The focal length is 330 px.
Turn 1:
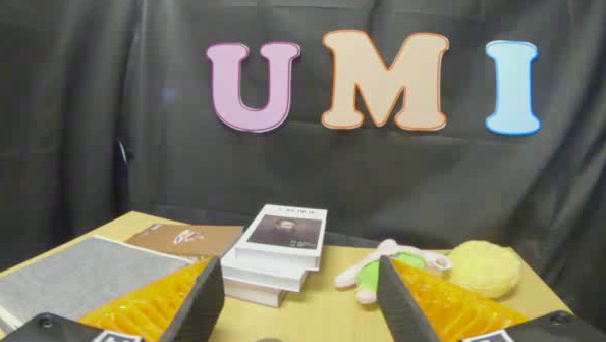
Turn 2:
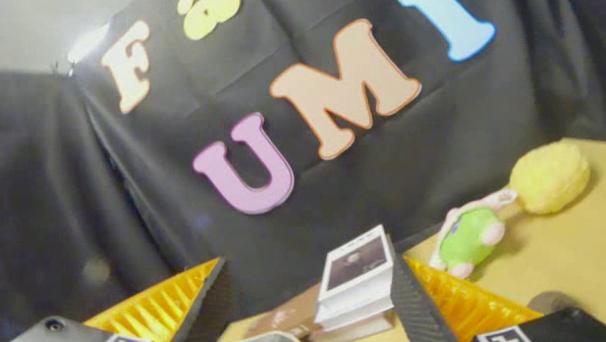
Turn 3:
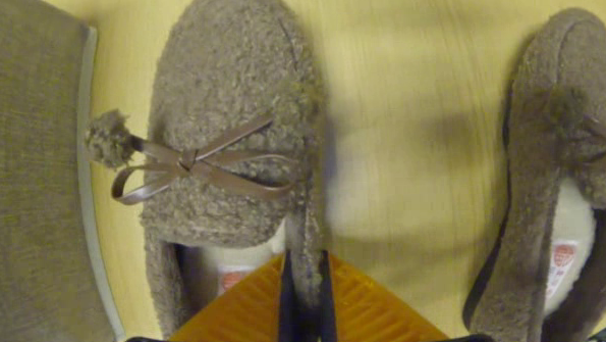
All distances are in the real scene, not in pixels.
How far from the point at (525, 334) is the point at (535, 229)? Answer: 0.058 m
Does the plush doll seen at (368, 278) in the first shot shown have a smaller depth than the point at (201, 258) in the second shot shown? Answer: Yes
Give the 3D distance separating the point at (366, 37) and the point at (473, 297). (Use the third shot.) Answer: 0.197 m
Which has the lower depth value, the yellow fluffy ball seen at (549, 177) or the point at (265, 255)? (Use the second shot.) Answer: The yellow fluffy ball seen at (549, 177)
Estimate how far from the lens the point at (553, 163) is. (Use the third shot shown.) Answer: 0.118 m
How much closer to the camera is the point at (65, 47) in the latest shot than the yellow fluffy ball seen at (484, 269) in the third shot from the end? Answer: 0.399 m
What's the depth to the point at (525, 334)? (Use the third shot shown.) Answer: 0.110 m
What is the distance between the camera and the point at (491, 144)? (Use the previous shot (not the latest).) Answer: 0.852 m
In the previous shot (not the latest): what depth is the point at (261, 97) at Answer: 1.014 m
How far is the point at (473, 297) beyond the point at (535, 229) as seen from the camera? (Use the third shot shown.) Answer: 0.050 m
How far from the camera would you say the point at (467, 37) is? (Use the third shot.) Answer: 0.182 m
